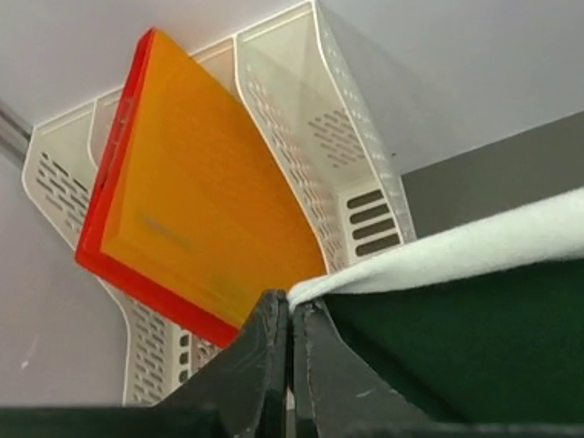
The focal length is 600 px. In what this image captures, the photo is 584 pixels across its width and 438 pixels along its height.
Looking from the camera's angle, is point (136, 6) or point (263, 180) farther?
point (263, 180)

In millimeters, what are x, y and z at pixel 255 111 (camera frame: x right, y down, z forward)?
(-33, -97, 542)

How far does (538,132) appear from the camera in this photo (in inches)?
27.32

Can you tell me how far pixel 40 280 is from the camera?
608mm

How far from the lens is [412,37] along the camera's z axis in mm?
589

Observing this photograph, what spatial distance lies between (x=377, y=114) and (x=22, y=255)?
400 mm

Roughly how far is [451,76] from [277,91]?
0.602ft

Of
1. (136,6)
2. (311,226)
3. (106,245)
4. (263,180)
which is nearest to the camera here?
(106,245)

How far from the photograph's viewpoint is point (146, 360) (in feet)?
2.23

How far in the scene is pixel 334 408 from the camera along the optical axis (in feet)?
0.25

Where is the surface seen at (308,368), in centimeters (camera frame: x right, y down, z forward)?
(0.2, 2.3, 9.3)

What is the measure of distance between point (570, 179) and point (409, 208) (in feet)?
0.58

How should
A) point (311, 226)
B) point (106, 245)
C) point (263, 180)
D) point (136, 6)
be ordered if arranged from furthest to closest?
point (311, 226)
point (263, 180)
point (136, 6)
point (106, 245)

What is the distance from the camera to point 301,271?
600 mm

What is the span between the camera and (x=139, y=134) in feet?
1.55

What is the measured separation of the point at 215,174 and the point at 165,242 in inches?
4.30

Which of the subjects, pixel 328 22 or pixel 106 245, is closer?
pixel 106 245

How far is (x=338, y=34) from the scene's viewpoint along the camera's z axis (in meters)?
0.58

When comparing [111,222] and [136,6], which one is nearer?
[111,222]

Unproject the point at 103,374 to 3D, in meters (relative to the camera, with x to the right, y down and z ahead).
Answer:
(-0.205, 0.169, 0.647)

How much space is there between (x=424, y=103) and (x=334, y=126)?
102mm

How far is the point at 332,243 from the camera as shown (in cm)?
65.0

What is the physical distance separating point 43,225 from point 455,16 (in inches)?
18.51
